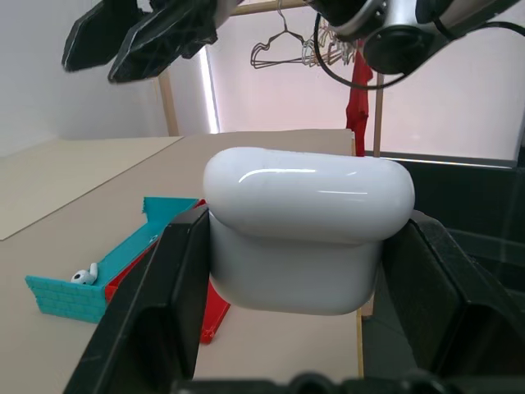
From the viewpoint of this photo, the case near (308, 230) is 76 millimetres away.
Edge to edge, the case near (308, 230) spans 45 millimetres.
